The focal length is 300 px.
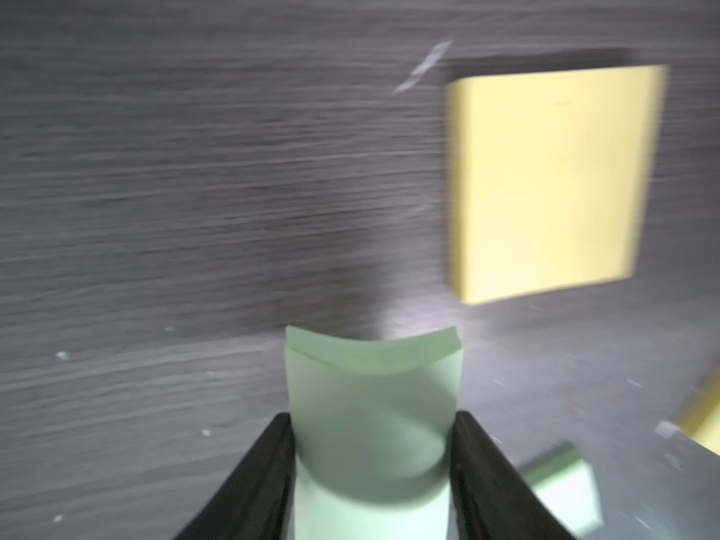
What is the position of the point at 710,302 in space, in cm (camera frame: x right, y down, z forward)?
(18.3, 1.6, 15.4)

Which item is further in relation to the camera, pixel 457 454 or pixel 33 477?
pixel 33 477

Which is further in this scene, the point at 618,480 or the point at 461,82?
the point at 618,480

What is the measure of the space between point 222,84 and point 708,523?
0.39 meters

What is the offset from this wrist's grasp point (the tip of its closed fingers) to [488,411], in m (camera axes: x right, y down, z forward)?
(0.061, 0.017, 0.053)

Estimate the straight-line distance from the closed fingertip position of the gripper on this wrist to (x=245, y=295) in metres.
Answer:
0.06

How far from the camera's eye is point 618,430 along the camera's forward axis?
0.562 ft

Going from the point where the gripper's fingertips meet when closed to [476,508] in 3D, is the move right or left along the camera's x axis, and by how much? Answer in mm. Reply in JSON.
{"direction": "right", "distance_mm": 28}

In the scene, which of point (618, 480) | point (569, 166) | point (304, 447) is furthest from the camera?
point (618, 480)

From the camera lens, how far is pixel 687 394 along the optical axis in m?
0.17

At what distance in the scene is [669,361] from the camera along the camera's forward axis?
0.16m

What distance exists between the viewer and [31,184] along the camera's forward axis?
9.2 cm

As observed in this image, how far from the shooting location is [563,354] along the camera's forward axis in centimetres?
14.8

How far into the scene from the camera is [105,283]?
0.10 meters

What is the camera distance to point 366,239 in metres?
0.11

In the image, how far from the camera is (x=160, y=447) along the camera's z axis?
12.4 centimetres

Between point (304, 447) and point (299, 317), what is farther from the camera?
point (299, 317)

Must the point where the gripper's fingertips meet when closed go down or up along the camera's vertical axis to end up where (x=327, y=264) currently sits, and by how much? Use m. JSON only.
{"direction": "up", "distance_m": 0.049}

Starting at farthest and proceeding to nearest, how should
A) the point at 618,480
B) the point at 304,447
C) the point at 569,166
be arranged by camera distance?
the point at 618,480, the point at 569,166, the point at 304,447

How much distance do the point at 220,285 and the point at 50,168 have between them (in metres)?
0.06

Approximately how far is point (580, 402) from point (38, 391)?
9.31 inches

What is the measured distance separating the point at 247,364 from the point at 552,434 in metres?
0.16

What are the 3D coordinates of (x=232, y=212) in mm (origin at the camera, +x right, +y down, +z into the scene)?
(-43, -19, 104)

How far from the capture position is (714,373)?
0.562 feet

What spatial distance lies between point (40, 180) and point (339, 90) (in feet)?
0.31

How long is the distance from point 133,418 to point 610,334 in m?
0.21

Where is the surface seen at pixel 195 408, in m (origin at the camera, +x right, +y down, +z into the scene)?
(-0.064, 0.051, 0.122)
